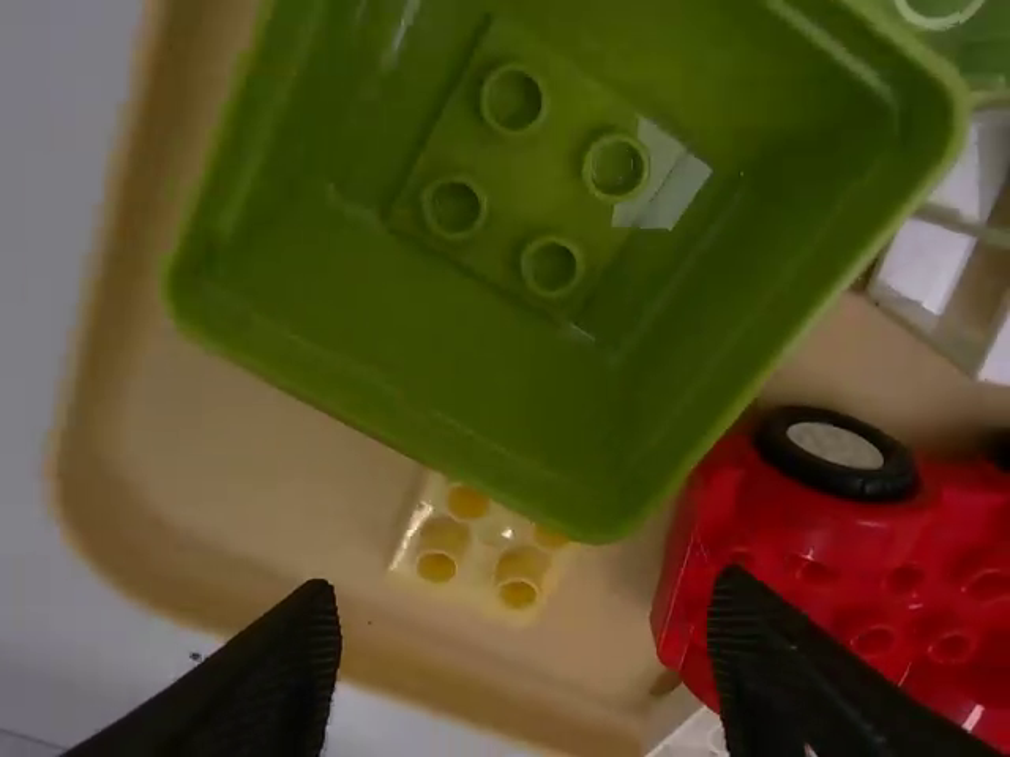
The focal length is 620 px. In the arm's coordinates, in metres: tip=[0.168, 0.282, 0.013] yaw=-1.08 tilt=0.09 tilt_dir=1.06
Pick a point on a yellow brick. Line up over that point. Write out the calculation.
Yellow brick: pixel (477, 552)
Going straight down, the gripper lands at: (531, 460)
Error right in the image ≈ -0.012 m
Error up in the image ≈ -0.018 m
Image right, in the arm's axes = (cos(yaw), sin(yaw)) = (cos(-1.08), sin(-1.08)) = (0.471, -0.882)
Image up, in the arm's axes = (-sin(yaw), cos(yaw)) = (0.882, 0.471)
Move = error right × image right + error up × image up = -0.012 × (0.471, -0.882) + (-0.018) × (0.882, 0.471) = (-0.022, 0.002) m
Target = tip + move = (0.168, 0.282) + (-0.022, 0.002) = (0.146, 0.284) m
Distance to move = √((-0.022)² + 0.002²) = 0.022 m
Already lined up (within 0.02 m)? 0.022 ≥ 0.02, so no
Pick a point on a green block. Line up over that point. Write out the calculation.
Green block: pixel (521, 237)
Going straight down, the gripper lands at: (531, 460)
Error right in the image ≈ -0.001 m
Error up in the image ≈ 0.053 m
Image right, in the arm's axes = (cos(yaw), sin(yaw)) = (cos(-1.08), sin(-1.08)) = (0.471, -0.882)
Image up, in the arm's axes = (-sin(yaw), cos(yaw)) = (0.882, 0.471)
Move = error right × image right + error up × image up = -0.001 × (0.471, -0.882) + 0.053 × (0.882, 0.471) = (0.046, 0.026) m
Target = tip + move = (0.168, 0.282) + (0.046, 0.026) = (0.214, 0.308) m
Distance to move = √(0.046² + 0.026²) = 0.053 m
Already lined up (within 0.02 m)? 0.053 ≥ 0.02, so no
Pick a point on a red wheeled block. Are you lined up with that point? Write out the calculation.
Red wheeled block: pixel (837, 552)
Going straight down, the gripper lands at: (531, 460)
Error right in the image ≈ 0.058 m
Error up in the image ≈ -0.005 m
Image right, in the arm's axes = (cos(yaw), sin(yaw)) = (cos(-1.08), sin(-1.08)) = (0.471, -0.882)
Image up, in the arm's axes = (-sin(yaw), cos(yaw)) = (0.882, 0.471)
Move = error right × image right + error up × image up = 0.058 × (0.471, -0.882) + (-0.005) × (0.882, 0.471) = (0.023, -0.054) m
Target = tip + move = (0.168, 0.282) + (0.023, -0.054) = (0.191, 0.228) m
Distance to move = √(0.023² + (-0.054)²) = 0.059 m
Lined up (within 0.02 m)? 0.059 ≥ 0.02, so no
